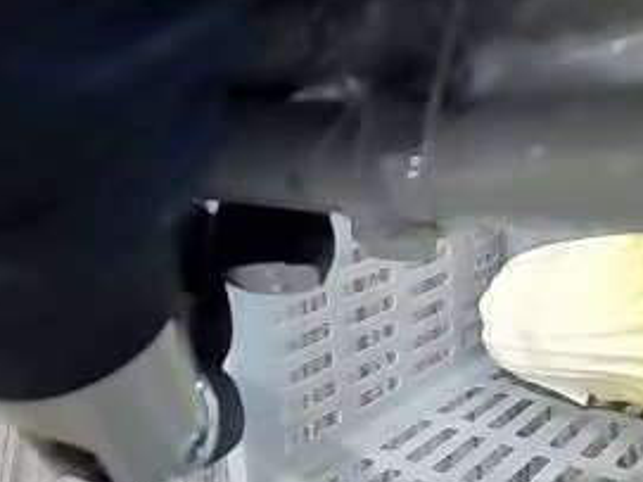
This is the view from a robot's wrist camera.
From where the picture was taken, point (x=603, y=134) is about 58mm away.
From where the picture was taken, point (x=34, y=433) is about 80mm away.
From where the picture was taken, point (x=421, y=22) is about 66mm away.
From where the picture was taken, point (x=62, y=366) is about 72mm away.
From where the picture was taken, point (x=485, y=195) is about 64mm away.
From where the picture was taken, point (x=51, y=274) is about 64mm away.
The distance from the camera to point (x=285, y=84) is 74mm.
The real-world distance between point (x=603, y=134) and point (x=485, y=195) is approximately 11mm.
